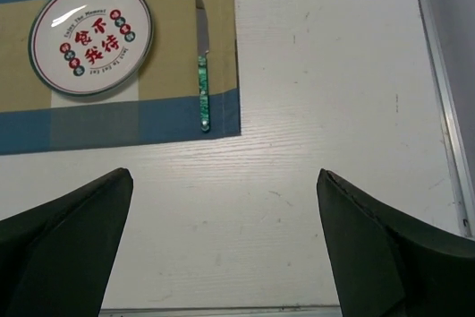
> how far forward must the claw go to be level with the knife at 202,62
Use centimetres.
about 33.5 cm
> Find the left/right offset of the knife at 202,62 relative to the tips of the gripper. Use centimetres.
4.9 cm to the left
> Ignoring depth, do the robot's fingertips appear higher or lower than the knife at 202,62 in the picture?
lower
